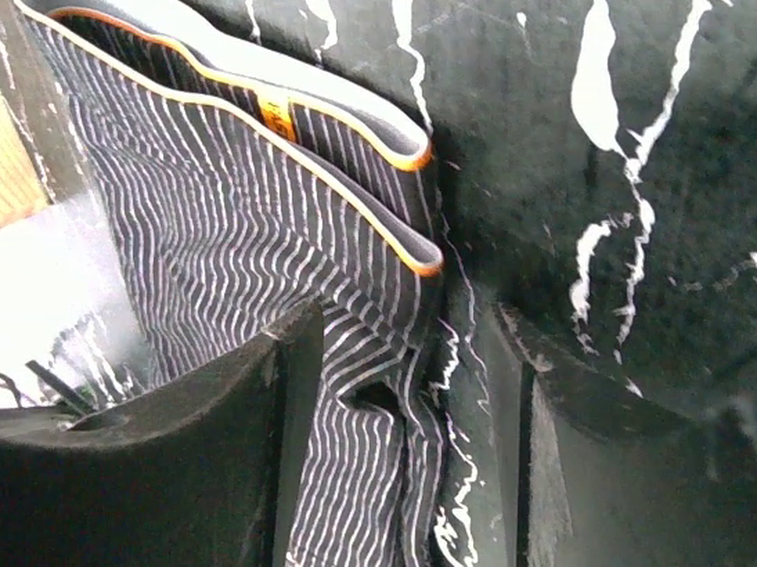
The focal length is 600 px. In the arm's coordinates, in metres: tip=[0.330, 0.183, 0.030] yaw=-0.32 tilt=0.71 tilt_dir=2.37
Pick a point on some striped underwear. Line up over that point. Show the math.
Striped underwear: pixel (262, 165)
Where the gripper would land: (414, 300)
Error right in the image ≈ -0.050 m
Error up in the image ≈ 0.024 m
Image right, in the arm's axes = (cos(yaw), sin(yaw)) = (cos(-0.32), sin(-0.32)) = (0.949, -0.315)
Image up, in the arm's axes = (-sin(yaw), cos(yaw)) = (0.315, 0.949)
Move = error right × image right + error up × image up = -0.050 × (0.949, -0.315) + 0.024 × (0.315, 0.949) = (-0.040, 0.039) m
Goal = tip + move = (0.330, 0.183) + (-0.040, 0.039) = (0.290, 0.222) m
Distance to move = √((-0.040)² + 0.039²) = 0.056 m
Lined up to begin with (within 0.02 m)? 0.056 ≥ 0.02, so no
